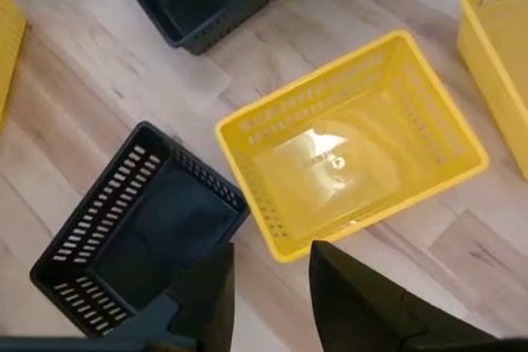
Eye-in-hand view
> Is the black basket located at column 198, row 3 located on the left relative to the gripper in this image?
Yes
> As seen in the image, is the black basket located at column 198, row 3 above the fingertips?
Yes
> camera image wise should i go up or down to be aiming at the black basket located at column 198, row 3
up
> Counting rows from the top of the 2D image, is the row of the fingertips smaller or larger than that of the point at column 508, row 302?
Smaller
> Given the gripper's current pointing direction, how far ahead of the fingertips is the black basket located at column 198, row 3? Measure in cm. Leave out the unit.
31.6
